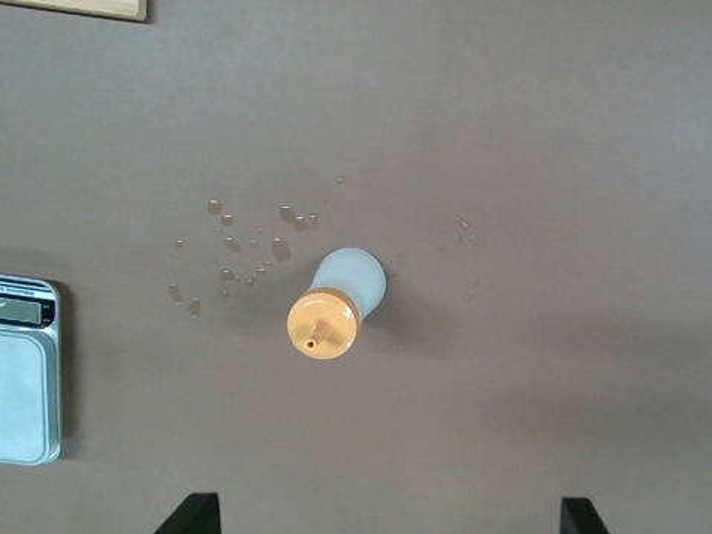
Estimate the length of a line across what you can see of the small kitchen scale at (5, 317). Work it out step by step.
True size ~ 19.6 cm
Edge pixels: (5, 275), (5, 461)
Size in pixels = 461 - 275 = 186 px
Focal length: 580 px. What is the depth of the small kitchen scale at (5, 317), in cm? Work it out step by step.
Distance from the camera = focal length * true size / size in pixels = 580 * 19.6 / 186 = 61.1 cm
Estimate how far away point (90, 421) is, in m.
0.63
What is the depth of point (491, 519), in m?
0.66
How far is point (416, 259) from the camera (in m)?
0.59
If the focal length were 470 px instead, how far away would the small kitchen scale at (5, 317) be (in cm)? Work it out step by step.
Distance from the camera = focal length * true size / size in pixels = 470 * 19.6 / 186 = 49.5 cm
